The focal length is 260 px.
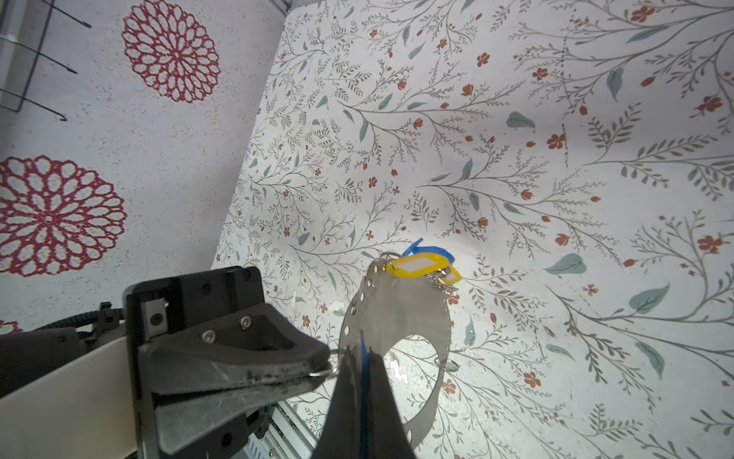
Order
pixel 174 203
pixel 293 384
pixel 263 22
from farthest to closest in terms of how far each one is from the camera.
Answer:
pixel 263 22 → pixel 174 203 → pixel 293 384

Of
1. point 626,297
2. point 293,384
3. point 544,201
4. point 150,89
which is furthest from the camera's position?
point 150,89

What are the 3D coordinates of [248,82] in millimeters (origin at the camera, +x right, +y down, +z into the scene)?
(-299, -337, 658)

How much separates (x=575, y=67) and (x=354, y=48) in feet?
1.14

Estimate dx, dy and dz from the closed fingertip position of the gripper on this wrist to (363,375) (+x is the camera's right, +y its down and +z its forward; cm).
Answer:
(0.1, -0.5, -1.2)

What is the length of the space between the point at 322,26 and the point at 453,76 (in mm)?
339

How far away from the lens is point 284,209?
518 mm

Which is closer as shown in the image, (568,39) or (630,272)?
(630,272)

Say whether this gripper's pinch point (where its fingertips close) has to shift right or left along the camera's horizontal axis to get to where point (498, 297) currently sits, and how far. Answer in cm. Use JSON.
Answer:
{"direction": "right", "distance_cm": 15.1}

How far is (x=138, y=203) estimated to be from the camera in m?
0.55

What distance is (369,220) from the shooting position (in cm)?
40.1

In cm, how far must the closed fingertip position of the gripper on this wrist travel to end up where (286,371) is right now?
3.5

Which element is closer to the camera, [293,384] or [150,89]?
[293,384]

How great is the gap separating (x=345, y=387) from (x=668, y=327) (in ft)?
0.98

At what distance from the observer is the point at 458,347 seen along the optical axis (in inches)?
11.98

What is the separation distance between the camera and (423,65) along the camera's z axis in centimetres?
38.8

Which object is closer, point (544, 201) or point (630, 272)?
point (630, 272)

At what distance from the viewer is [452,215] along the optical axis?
33.0cm

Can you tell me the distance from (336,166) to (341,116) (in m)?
0.09

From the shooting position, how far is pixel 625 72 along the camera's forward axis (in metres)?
0.26

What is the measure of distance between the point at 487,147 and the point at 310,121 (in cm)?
34.2

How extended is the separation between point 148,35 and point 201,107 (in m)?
0.14

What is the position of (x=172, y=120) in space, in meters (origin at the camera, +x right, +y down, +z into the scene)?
(-0.419, -0.209, 0.559)

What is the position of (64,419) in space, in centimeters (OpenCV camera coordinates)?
(-11.9, 7.3, 10.2)

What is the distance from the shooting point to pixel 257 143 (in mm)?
610

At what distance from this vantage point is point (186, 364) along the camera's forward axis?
0.11 meters

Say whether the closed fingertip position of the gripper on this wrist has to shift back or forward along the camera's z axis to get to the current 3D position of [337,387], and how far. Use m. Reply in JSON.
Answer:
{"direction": "back", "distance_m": 0.018}
